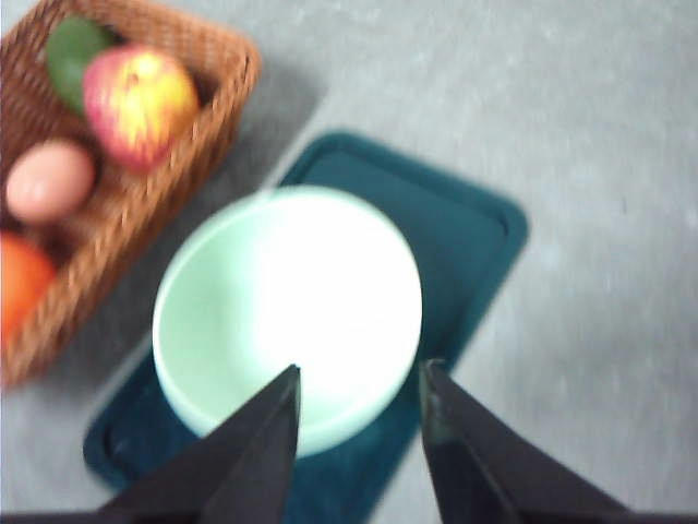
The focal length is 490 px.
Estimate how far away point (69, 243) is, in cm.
33.4
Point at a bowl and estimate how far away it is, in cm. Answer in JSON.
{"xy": [299, 275], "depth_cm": 28.5}
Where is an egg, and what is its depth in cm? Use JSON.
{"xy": [51, 177], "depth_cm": 31.3}
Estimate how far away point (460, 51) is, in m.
0.369
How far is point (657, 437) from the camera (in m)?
0.252
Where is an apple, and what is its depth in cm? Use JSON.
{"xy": [142, 100], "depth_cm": 29.4}
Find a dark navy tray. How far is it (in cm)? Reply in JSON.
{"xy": [464, 231], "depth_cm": 30.6}
